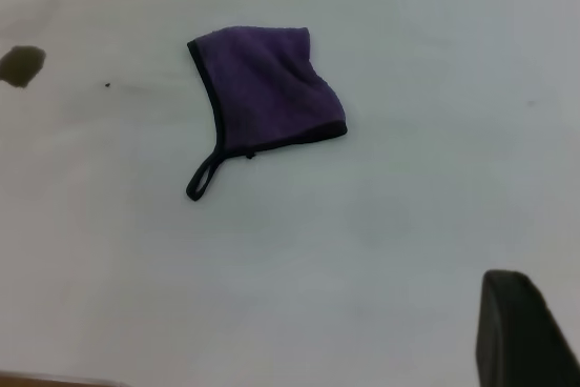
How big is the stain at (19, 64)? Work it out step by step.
True size ≈ 4.1 cm
Endpoints: (5, 81), (35, 47)
Apparent size = √((35 - 5)² + (81 - 47)²) = 45 px
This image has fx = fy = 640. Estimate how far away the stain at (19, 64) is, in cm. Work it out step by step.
Distance from the camera = focal length · true size / apparent size = 640 · 4.1 / 45 = 58.3 cm
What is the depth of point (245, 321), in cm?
46.4
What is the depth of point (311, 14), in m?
0.613
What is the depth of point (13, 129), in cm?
54.0
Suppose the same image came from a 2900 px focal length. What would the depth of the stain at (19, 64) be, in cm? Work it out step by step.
Distance from the camera = focal length · true size / apparent size = 2900 · 4.1 / 45 = 264.2 cm
